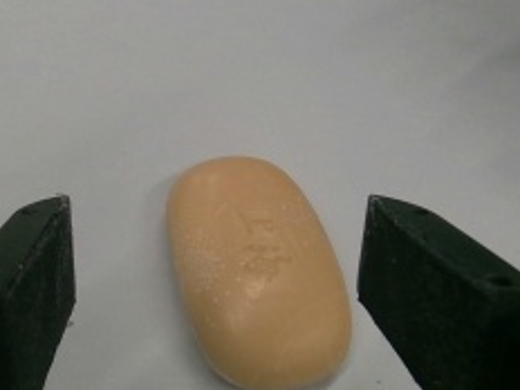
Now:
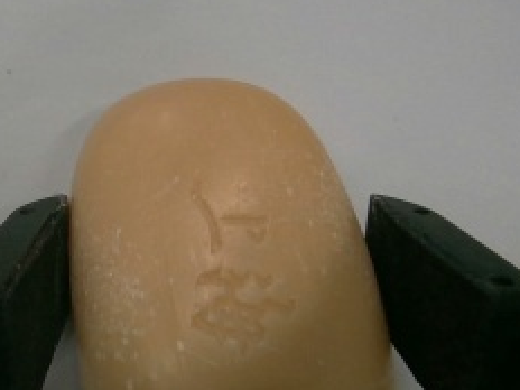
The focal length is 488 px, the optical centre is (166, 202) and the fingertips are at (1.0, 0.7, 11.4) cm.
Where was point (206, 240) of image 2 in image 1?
[245, 232]
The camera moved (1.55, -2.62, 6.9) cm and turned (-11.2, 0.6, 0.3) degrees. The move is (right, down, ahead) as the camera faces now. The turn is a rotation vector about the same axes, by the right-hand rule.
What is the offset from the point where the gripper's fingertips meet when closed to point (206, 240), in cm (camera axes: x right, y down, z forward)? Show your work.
Match in image 1: (245, 232)
Lens distortion: small
With the camera's turn undone = (245, 232) rotated by (11.2, -0.6, -0.3) degrees = (240, 136)
Disparity in y = 136 - 240 = -104 px
Pixels from centre = 136 - 202 = -66 px
Depth = (focal length * move down - pixels from centre * move ahead) / disparity = (488 * (-2.62) - (-66) * 6.9) / (-104) = (-1278.56 - (-455.4)) / (-104) = -823.16 / (-104) = 7.9 cm
Right of the camera = (x - centre x) * depth / focal length = (206 - 166) * 7.9 / 488 = 0.6 cm
Down from the camera = (y - centre y) * depth / focal length = (240 - 202) * 7.9 / 488 = 0.6 cm
From the fingertips = (right, down, depth) - fingertips = (0.6, 0.6, 7.9) - (1.0, 0.7, 11.4) = (-0.4, -0.1, -3.5) cm
Between the fingers? maybe
